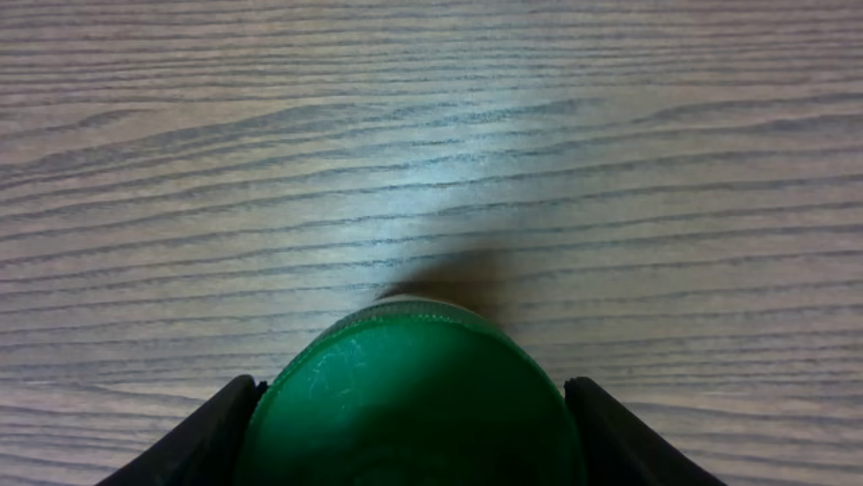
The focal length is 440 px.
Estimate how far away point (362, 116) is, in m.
0.179
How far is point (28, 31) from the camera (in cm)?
18.7
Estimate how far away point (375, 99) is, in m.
0.179
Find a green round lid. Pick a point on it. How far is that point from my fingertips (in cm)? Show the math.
Where the fingertips would meet: pixel (426, 401), depth ≈ 9.5 cm
Green round lid: pixel (411, 402), depth ≈ 7.4 cm
Ahead = object depth − fingertip depth = 7.4 − 9.5 = -2.1 cm
Right of the fingertips ≈ -0.2 cm
Down from the fingertips ≈ -0.7 cm
Distance = √(ahead² + right² + down²) = √((-2.1)² + (-0.2)² + (-0.7)²) = 2.2 cm
